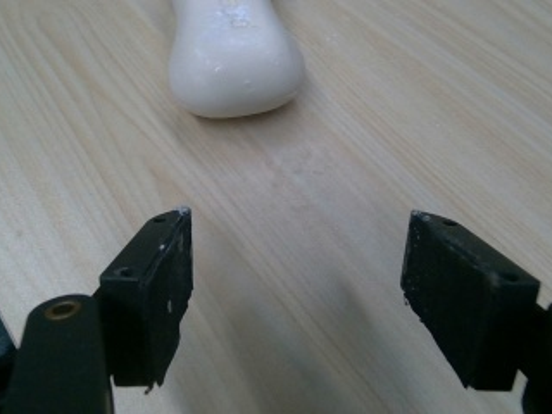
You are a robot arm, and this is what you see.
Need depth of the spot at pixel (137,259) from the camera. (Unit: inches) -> 2.7 inches
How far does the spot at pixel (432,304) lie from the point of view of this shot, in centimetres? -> 8.6 centimetres
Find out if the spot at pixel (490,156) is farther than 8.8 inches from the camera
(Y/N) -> N
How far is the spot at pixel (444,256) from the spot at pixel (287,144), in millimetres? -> 84 millimetres
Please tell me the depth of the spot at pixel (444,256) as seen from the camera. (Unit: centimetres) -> 8.1 centimetres
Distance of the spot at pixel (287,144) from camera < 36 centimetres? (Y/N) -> Y
